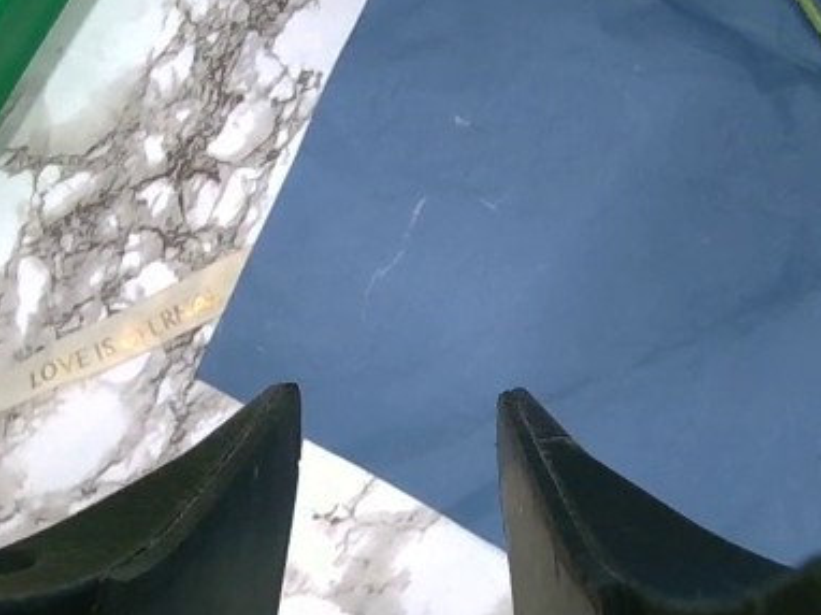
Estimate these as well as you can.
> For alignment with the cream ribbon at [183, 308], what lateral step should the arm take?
0.121 m left or so.
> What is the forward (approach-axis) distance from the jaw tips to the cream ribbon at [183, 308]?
0.194 m from the fingertips.
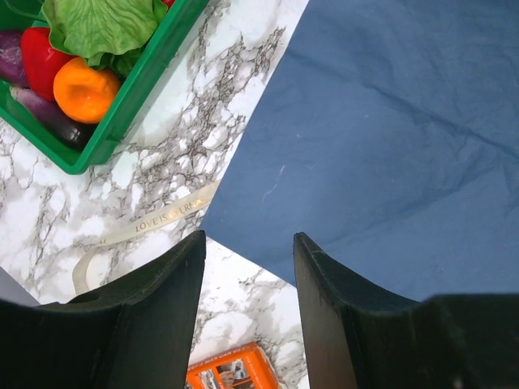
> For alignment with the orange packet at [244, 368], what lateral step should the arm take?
0.016 m left or so.
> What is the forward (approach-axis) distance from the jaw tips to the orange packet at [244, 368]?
0.013 m from the fingertips.
